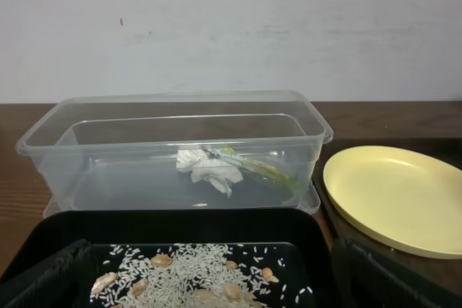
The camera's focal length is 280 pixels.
(1) Fingertips: closer than 100 millimetres to the dark brown tray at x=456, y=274?
A. Yes
B. No
Solution: B. No
